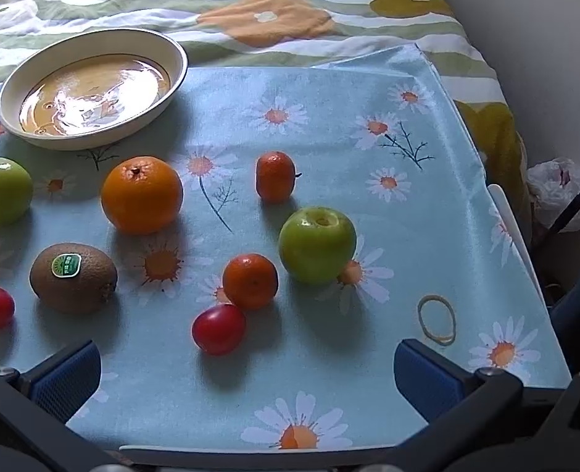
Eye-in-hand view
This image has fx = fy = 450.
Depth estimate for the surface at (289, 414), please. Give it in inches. It's 10.4 inches away.
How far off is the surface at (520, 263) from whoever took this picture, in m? Approximately 0.300 metres.
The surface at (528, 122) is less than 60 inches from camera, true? yes
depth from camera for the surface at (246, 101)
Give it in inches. Somewhere near 17.5 inches.
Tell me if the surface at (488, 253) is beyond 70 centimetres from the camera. no
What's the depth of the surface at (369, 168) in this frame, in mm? It's about 399 millimetres away.
